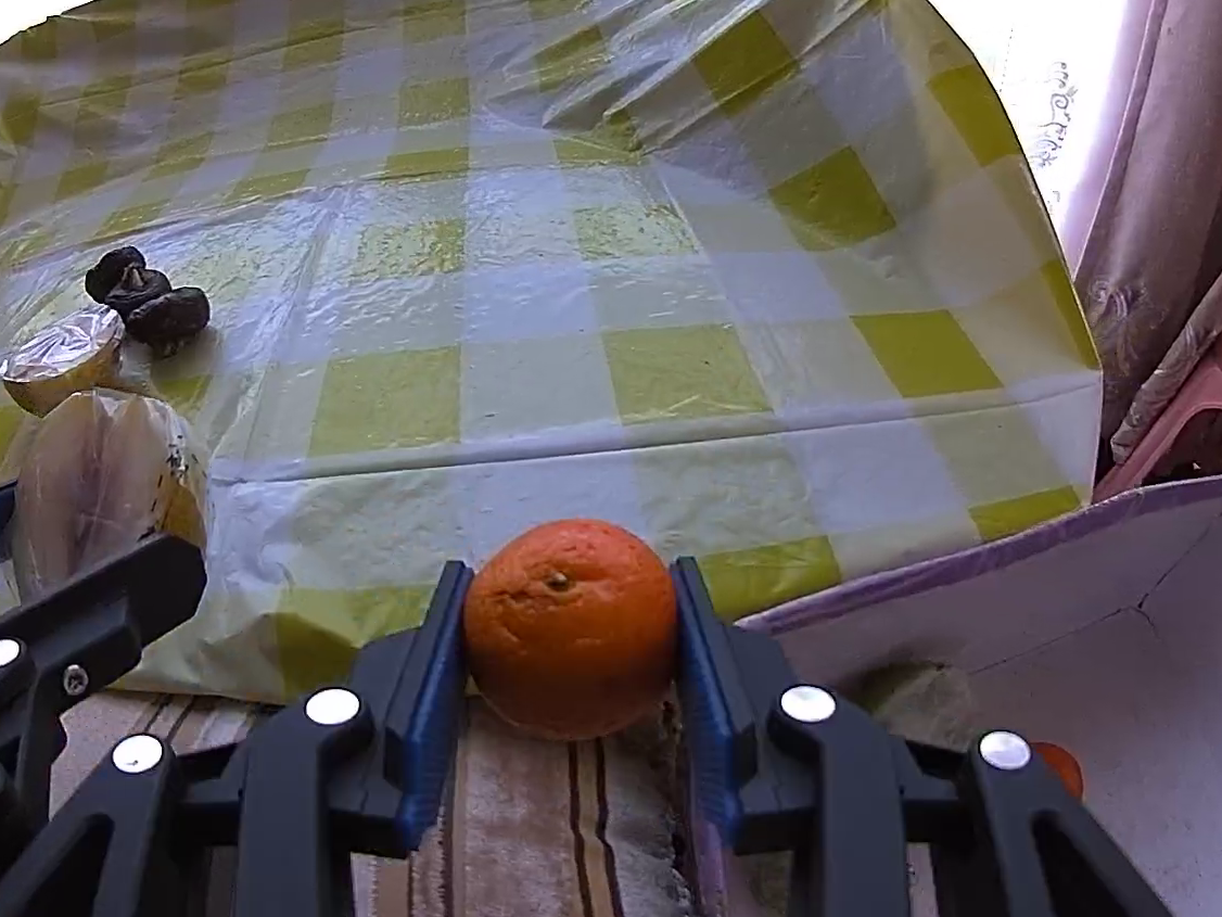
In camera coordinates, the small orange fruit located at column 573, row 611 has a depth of 97 mm.
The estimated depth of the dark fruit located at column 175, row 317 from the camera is 263 mm.
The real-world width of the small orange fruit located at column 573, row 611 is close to 33 mm.
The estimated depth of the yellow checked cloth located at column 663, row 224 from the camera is 342 mm.
